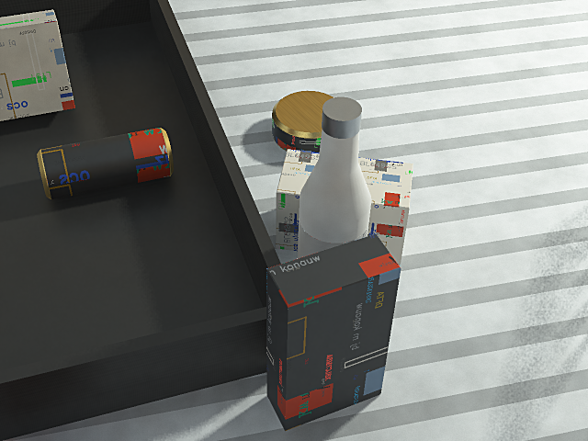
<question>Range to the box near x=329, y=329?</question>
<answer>~0.645 meters.</answer>
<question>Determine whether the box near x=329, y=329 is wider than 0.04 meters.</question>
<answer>Yes.</answer>
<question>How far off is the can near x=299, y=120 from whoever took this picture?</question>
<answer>~0.958 meters.</answer>
